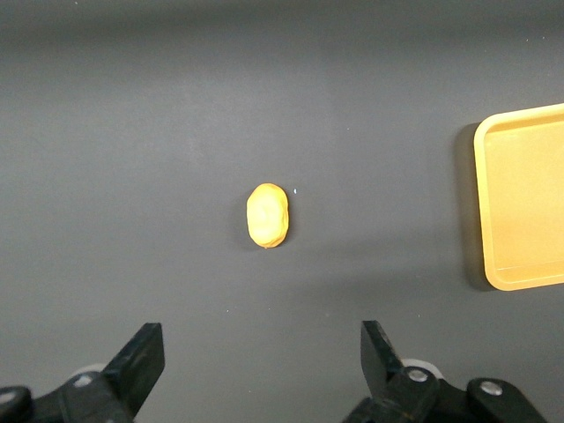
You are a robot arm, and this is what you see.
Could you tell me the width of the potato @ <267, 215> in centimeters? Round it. 6 cm
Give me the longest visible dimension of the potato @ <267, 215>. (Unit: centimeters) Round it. 9 cm
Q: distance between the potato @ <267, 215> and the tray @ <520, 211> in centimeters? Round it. 38 cm
